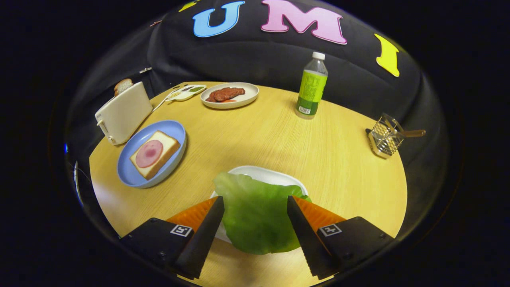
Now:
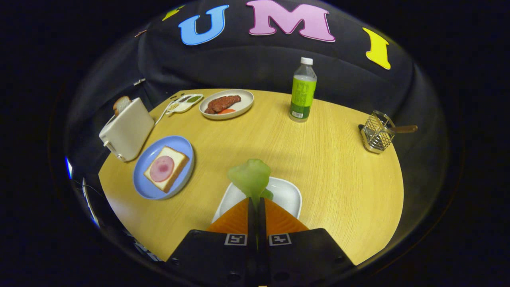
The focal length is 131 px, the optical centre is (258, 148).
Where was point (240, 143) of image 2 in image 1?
[239, 134]
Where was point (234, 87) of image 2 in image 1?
[240, 81]
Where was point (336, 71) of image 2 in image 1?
[345, 73]
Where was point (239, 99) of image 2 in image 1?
[243, 92]
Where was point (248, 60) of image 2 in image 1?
[257, 56]
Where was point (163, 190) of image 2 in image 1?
[145, 177]
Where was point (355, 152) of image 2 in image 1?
[363, 155]
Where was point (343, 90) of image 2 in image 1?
[350, 94]
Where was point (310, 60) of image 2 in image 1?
[322, 55]
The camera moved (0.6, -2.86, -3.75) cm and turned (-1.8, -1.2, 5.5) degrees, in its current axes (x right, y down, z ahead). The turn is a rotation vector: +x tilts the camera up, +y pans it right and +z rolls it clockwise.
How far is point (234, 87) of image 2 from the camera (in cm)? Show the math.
Same point in image 1: (240, 81)
Lens distortion: too large to triangulate
Depth ≈ 61.9 cm
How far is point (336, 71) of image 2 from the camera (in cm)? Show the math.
Same point in image 1: (345, 73)
Lens distortion: too large to triangulate
Depth ≈ 39.3 cm
